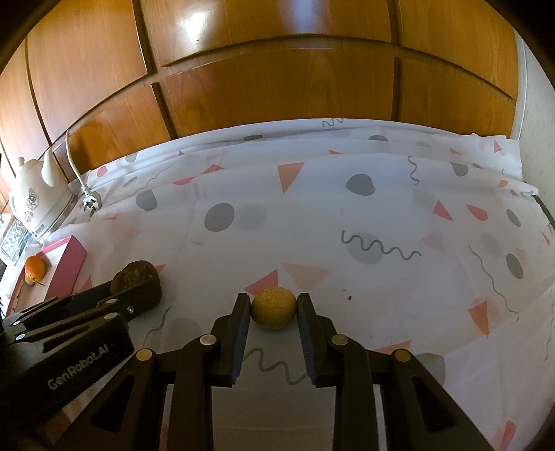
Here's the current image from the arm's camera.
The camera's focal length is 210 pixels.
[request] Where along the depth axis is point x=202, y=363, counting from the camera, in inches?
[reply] Approx. 2.5 inches.
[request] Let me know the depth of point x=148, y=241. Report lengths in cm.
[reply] Approx. 18.3 centimeters.
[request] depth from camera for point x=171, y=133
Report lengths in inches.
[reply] Approx. 12.1 inches.
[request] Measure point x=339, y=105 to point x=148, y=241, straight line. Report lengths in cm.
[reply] Approx. 32.0 centimeters.
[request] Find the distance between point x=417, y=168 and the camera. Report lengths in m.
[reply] Approx. 0.175 meters.
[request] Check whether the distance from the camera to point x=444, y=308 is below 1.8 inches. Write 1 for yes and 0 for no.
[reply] 0
